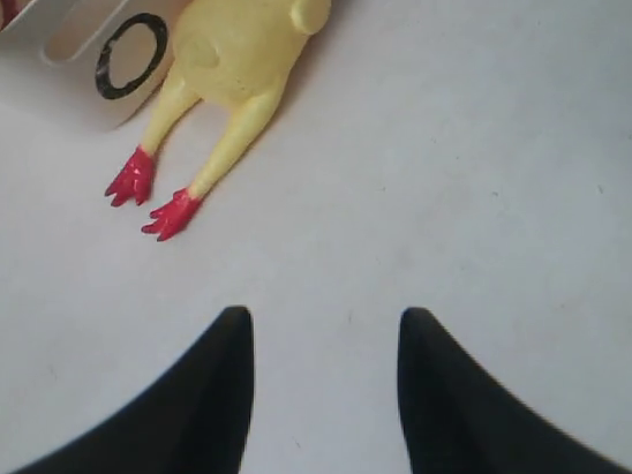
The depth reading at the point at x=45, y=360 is 0.41 m.
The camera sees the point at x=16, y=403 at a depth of 0.41 m.
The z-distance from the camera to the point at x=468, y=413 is 0.08 m.
